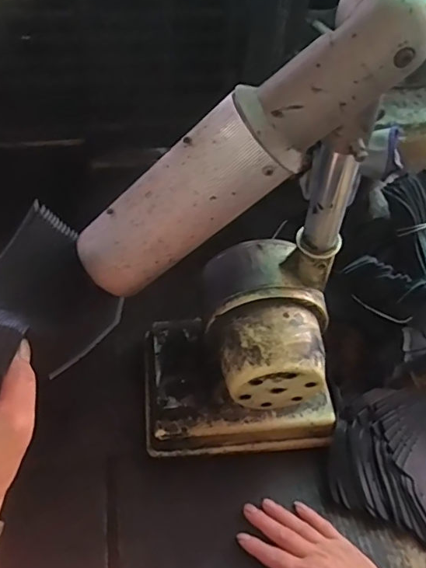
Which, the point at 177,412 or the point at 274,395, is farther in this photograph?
the point at 177,412

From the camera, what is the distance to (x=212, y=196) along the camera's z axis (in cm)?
32.8

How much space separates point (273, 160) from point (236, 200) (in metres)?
0.037

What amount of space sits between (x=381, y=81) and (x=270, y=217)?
1.427ft

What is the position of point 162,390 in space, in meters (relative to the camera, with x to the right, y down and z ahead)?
(-0.056, 0.117, 0.556)

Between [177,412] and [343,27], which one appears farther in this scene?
[177,412]

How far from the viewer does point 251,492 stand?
1.910 feet

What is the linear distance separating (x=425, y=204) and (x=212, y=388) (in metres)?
0.349

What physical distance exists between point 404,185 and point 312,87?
354 millimetres

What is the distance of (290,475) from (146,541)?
0.174 meters

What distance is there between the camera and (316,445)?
22.80 inches

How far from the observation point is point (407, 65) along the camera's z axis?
11.08 inches

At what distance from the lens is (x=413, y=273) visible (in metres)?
0.681

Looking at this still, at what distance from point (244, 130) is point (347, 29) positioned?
75mm

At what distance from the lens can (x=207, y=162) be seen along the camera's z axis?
1.045 feet

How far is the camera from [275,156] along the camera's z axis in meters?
0.309

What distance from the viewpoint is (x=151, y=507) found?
56.7 cm

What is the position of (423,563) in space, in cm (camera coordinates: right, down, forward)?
(21.4, 28.6, 51.9)

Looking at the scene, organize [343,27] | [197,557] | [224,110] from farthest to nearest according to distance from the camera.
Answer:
[197,557], [224,110], [343,27]

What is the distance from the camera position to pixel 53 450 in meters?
0.556

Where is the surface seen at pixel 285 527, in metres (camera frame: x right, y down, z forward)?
(0.075, 0.250, 0.520)

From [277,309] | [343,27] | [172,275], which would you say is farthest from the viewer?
[172,275]
